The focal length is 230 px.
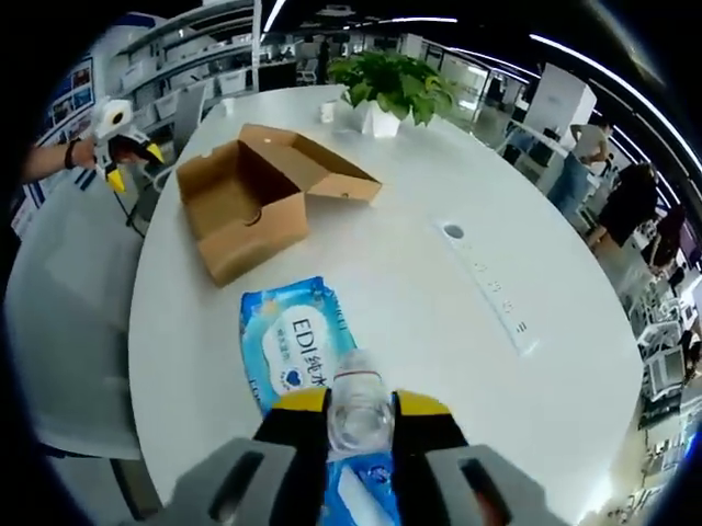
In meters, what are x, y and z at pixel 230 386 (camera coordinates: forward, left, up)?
(0.219, 0.152, -0.121)

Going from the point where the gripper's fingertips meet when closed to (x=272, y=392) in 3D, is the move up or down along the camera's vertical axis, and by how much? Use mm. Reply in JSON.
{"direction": "down", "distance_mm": 53}

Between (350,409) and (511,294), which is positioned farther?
(511,294)

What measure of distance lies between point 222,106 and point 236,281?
134.8 cm

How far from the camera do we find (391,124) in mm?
581

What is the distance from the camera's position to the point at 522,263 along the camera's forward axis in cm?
38.9

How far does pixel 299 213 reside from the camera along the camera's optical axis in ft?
0.982

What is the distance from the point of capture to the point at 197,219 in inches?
13.76

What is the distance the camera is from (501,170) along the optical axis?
64.7 centimetres

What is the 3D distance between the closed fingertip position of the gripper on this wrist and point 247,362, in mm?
156

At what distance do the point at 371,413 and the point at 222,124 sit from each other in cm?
109.0

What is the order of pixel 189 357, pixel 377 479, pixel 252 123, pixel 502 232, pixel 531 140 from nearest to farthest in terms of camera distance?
pixel 377 479, pixel 189 357, pixel 502 232, pixel 252 123, pixel 531 140

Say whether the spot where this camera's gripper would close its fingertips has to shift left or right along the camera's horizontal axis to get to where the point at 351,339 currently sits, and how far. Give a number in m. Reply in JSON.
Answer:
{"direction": "left", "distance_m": 0.021}

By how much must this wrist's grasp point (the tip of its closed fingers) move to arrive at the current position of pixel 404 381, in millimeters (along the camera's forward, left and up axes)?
(123, -39, -61)

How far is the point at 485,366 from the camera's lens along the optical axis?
26.8cm

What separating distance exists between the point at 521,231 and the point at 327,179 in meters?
0.462

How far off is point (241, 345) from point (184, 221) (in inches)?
12.50

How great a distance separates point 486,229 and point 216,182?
599 mm

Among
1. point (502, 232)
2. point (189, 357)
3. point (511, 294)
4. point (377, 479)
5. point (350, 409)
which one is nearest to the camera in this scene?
point (350, 409)

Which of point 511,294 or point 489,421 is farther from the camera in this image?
point 511,294

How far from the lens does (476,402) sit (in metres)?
0.240

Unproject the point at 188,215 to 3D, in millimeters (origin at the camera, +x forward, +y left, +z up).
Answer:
(358, 350, 137)

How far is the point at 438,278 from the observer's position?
1.109 ft

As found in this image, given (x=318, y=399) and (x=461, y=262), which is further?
(x=461, y=262)

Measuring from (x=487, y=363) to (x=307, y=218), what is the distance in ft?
1.184

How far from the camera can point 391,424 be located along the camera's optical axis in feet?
0.273

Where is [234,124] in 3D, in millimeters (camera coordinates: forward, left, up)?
(653, 503, 628)
